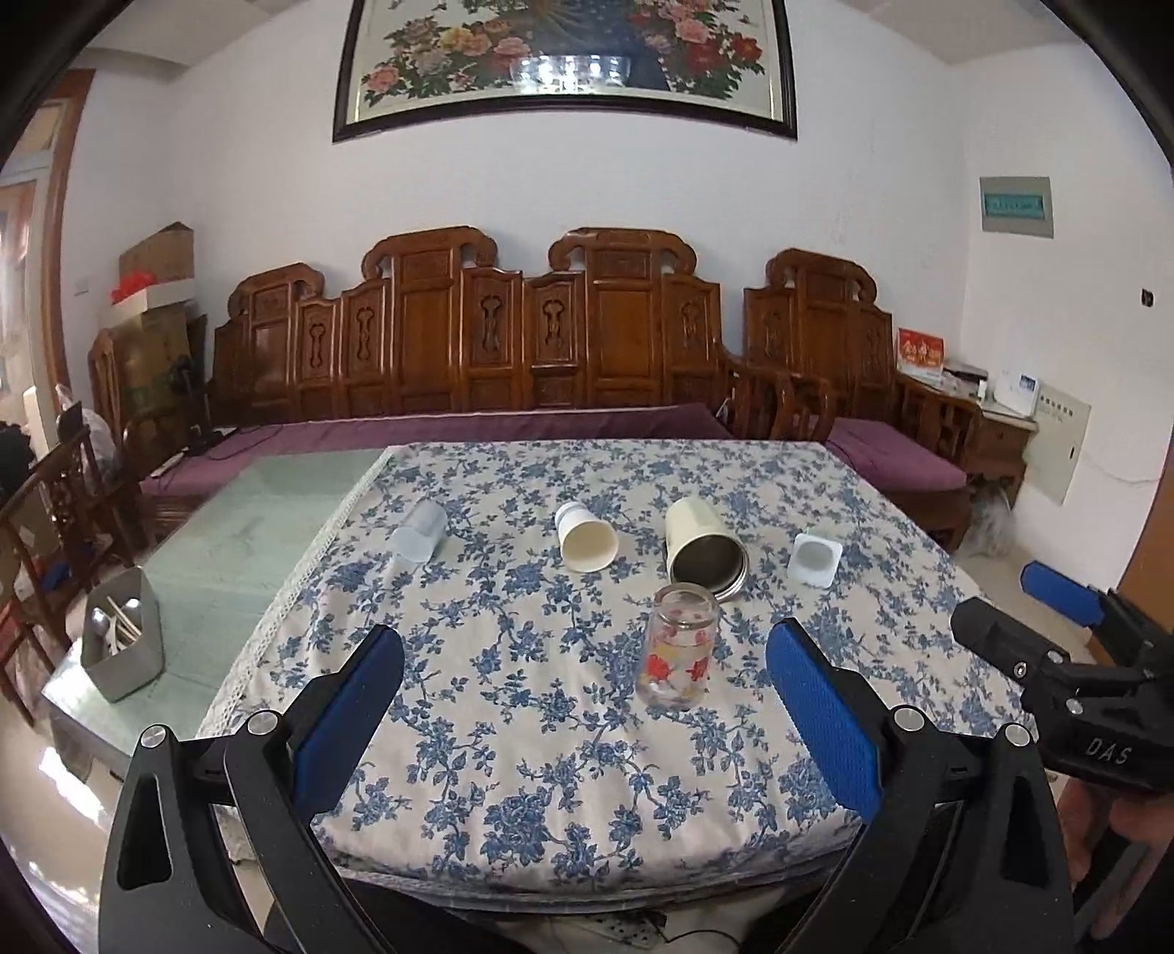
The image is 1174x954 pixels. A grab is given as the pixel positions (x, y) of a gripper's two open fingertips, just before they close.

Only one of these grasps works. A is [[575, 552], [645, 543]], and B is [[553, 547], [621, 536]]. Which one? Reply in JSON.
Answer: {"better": "B", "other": "slips"}

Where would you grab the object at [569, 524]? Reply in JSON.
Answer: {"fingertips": [[553, 541], [620, 537]]}

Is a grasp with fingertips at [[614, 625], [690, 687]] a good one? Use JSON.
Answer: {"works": false, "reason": "slips"}

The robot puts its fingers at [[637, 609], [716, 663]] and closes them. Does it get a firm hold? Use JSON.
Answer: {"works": true}

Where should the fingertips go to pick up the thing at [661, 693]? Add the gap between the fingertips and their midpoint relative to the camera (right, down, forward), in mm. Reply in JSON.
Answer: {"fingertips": [[635, 625], [726, 641]], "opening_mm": 77, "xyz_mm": [78, 110, 352]}

